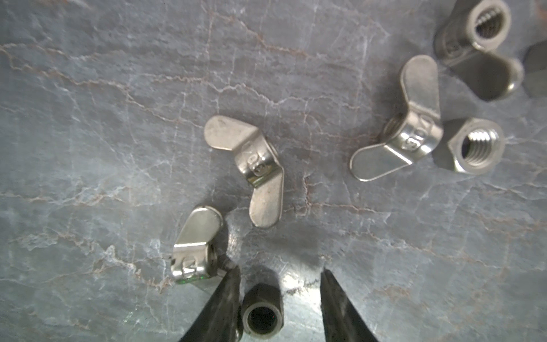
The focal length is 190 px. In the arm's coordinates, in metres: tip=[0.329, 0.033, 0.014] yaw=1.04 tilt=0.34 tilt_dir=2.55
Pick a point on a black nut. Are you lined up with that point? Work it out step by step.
Black nut: at (262, 316)
Spot straight below the gripper: (277, 265)
Gap right in the picture ~ -0.009 m
Gap up in the picture ~ -0.023 m
Picture right, in the arm's axes = (cos(yaw), sin(yaw)) = (cos(1.04), sin(1.04)) = (0.506, 0.862)
Picture up, in the arm's axes = (-sin(yaw), cos(yaw)) = (-0.862, 0.506)
Move = gap right * picture right + gap up * picture up = -0.009 * (0.506, 0.862) + (-0.023) * (-0.862, 0.506) = (0.015, -0.019) m
New position = tip + move = (0.329, 0.033) + (0.015, -0.019) = (0.344, 0.014) m
Length of the move = sqrt(0.015**2 + (-0.019)**2) = 0.024 m
Lined up (within 0.02 m)? 0.024 >= 0.02, so no
